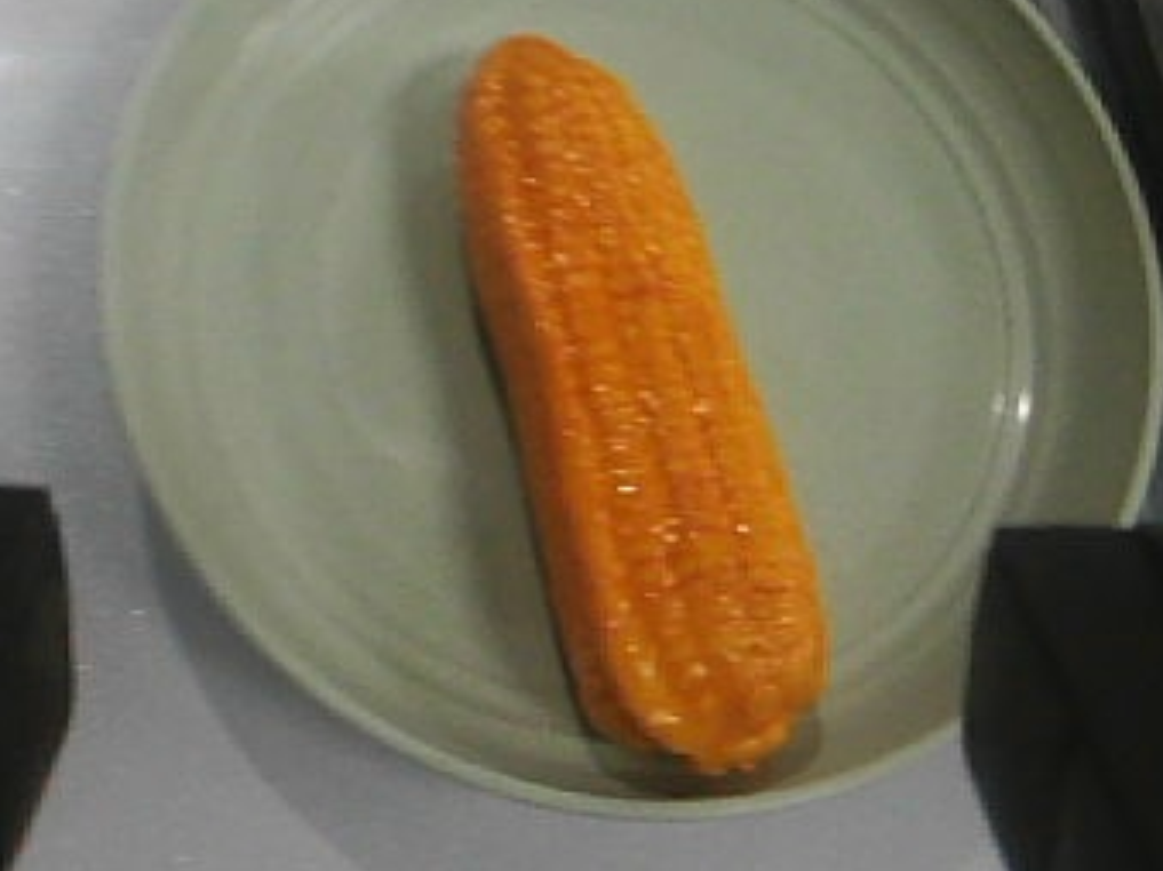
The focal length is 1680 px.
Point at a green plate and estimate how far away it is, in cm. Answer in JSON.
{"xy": [265, 36], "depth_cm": 32.3}
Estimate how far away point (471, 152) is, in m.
0.305
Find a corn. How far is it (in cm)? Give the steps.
Location: (639, 396)
Edge pixels: (547, 38), (732, 779)
Size in the image = sqrt((732 - 547)^2 + (779 - 38)^2) = 764 px
Physical size ≈ 13.3 cm
Depth = focal length * physical size / size in the image = 1680 * 13.3 / 764 = 29.2 cm
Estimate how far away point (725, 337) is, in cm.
29.0
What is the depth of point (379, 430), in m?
0.306
